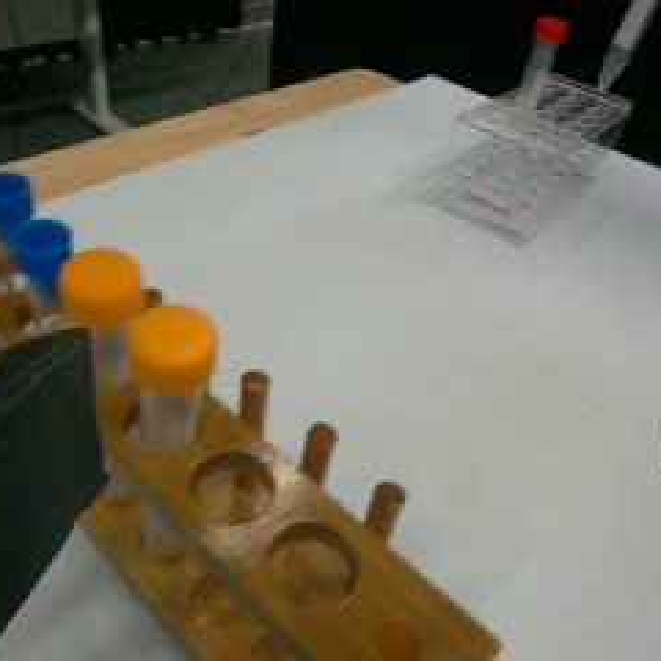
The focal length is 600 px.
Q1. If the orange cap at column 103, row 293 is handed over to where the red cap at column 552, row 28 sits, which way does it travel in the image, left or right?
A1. right

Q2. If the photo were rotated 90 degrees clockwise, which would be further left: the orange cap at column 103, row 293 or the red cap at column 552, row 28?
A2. the orange cap

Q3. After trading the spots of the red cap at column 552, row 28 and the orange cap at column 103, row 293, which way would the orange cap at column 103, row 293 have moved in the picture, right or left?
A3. right

